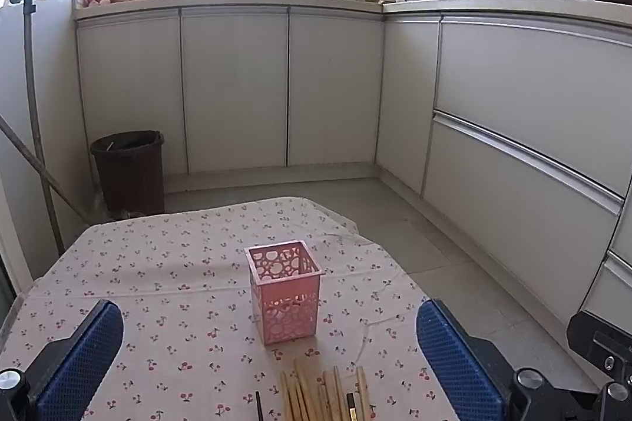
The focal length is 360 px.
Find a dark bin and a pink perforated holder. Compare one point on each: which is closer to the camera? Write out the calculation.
Dark bin: at (129, 172), depth ≈ 109.5 cm
Pink perforated holder: at (285, 291), depth ≈ 39.4 cm
Depths: 39.4 < 109.5
Closer: pink perforated holder
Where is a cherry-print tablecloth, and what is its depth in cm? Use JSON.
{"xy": [166, 290], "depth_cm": 51.7}
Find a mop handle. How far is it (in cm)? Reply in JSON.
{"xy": [36, 125], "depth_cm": 67.6}
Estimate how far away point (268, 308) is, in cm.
40.0
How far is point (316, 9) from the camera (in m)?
1.248
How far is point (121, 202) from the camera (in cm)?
113.7
